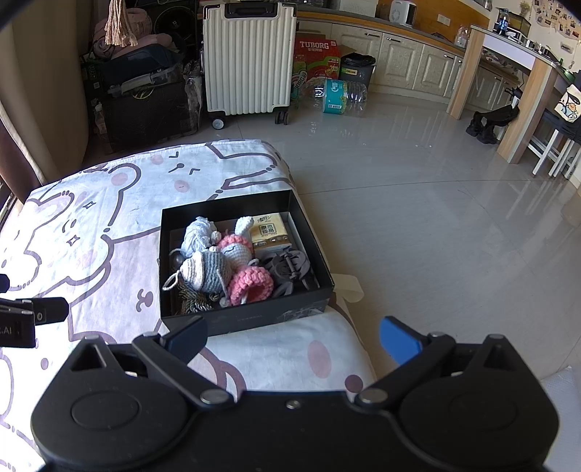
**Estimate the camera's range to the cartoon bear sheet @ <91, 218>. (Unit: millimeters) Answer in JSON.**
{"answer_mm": 422}

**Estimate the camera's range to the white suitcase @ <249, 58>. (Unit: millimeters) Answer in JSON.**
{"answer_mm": 811}

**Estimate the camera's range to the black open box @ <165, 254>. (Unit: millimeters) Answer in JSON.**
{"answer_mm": 325}

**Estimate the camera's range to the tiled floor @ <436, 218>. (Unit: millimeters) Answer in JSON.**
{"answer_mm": 769}

